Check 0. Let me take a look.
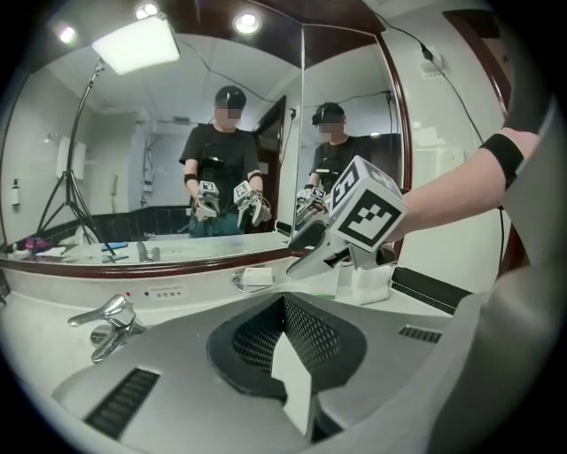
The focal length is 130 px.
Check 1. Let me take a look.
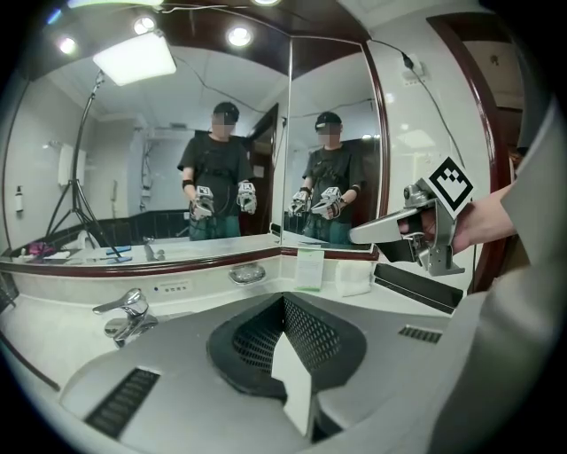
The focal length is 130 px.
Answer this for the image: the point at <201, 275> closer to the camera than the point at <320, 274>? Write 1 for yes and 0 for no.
1
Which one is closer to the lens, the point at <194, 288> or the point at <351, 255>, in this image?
The point at <194, 288>
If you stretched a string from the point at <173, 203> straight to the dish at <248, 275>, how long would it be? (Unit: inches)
91.4 inches
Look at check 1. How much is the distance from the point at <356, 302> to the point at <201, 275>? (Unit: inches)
19.4 inches
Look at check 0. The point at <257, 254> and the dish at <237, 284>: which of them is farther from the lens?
The point at <257, 254>
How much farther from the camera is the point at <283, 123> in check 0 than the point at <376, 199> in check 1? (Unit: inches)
19.1 inches
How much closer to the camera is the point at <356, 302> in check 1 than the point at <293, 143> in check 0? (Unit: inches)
17.8 inches
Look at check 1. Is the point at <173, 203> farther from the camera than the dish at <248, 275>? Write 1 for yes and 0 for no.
1
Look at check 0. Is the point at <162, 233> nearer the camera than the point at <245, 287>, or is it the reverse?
The point at <245, 287>
